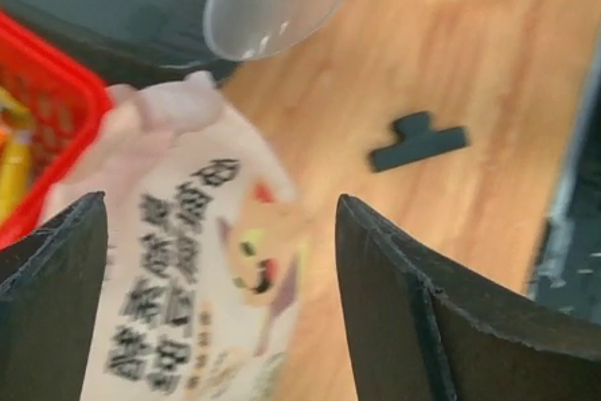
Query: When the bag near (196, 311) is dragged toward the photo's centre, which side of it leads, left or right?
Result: Right
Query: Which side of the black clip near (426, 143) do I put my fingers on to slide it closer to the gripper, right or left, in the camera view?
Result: Right
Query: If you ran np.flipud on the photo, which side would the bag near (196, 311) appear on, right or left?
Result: Left
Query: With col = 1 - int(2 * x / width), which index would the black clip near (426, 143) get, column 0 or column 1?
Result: Column 0
